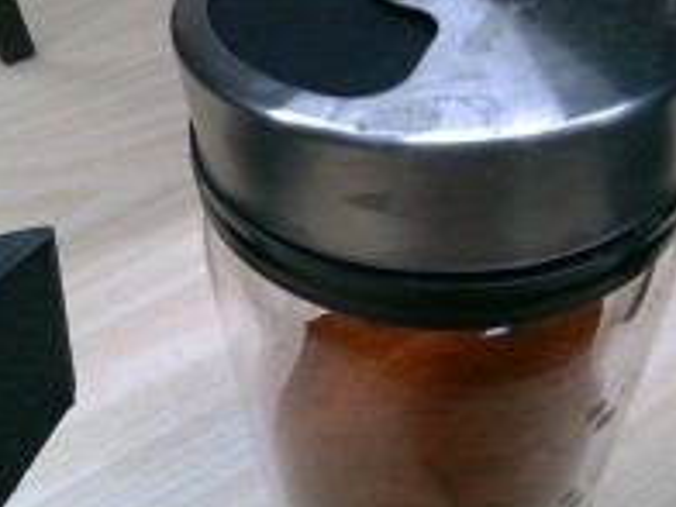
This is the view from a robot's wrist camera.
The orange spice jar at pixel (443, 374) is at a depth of 0.102 metres.
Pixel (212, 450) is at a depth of 0.208 metres.
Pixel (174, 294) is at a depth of 0.244 metres.
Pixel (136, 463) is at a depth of 0.206 metres.
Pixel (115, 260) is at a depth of 0.254 metres.
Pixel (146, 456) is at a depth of 0.207 metres.
